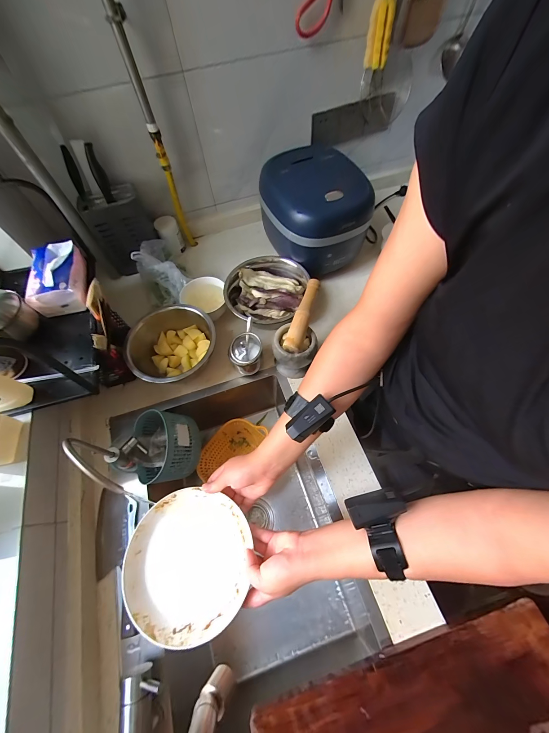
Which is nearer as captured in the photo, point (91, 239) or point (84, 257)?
point (84, 257)

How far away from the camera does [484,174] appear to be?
0.181 meters

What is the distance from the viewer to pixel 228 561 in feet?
1.372

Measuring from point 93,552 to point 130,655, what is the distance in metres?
0.178

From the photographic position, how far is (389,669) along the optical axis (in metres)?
0.399

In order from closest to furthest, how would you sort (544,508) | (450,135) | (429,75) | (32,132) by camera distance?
1. (450,135)
2. (544,508)
3. (32,132)
4. (429,75)

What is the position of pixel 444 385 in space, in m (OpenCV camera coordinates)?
(0.199, 0.023, 0.309)

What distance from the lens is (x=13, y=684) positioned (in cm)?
37.3

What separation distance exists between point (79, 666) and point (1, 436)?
393mm

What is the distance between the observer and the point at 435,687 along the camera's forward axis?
38.9 centimetres

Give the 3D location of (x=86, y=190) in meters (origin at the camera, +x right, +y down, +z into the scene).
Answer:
(-0.480, -0.447, 0.679)

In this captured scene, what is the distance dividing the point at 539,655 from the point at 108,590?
0.725 meters

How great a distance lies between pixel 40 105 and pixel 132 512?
87.7cm

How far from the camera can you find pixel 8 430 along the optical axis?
0.444m

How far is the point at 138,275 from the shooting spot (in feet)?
2.702

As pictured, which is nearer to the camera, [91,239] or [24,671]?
[24,671]

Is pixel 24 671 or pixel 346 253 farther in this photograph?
pixel 346 253

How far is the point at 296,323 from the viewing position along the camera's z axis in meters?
0.576

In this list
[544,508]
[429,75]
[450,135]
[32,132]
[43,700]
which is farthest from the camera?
[429,75]

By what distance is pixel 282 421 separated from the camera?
0.420 meters

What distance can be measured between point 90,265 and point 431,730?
1.083 meters

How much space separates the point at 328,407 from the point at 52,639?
0.583 metres

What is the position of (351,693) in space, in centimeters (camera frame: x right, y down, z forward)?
(11.7, 49.5, 39.0)
